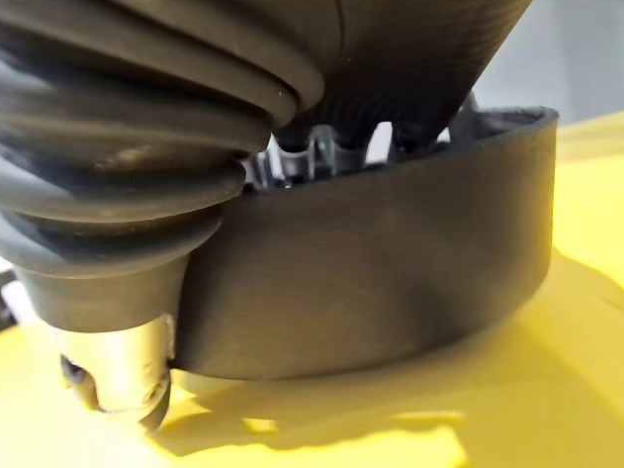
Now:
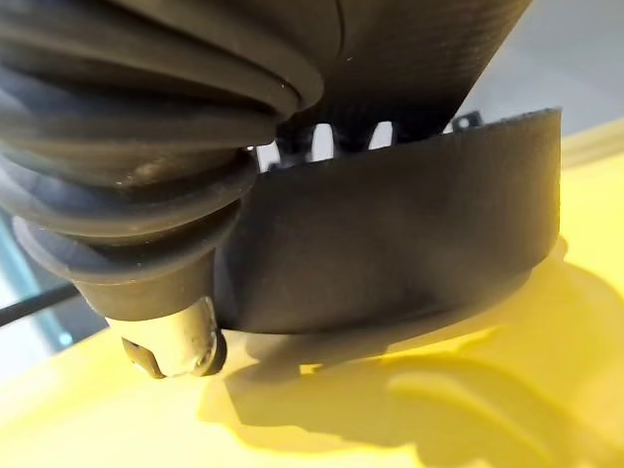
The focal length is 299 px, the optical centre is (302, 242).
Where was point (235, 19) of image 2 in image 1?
on the gripper
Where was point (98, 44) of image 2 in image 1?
on the gripper
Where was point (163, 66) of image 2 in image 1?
on the gripper
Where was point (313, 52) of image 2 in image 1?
on the gripper
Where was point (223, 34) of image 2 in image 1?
on the gripper
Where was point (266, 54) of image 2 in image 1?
on the gripper
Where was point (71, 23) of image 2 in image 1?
on the gripper
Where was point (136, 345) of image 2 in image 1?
on the gripper
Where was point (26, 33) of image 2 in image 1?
on the gripper
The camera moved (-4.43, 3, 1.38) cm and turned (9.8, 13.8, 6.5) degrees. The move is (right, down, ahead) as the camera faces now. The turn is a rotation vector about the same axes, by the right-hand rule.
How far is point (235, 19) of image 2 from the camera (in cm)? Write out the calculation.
Same point in image 1: it moves with the camera, so can't triangulate
Depth ≈ 4.4 cm
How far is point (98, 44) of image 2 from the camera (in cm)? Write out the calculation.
Same point in image 1: it moves with the camera, so can't triangulate
Depth ≈ 3.6 cm
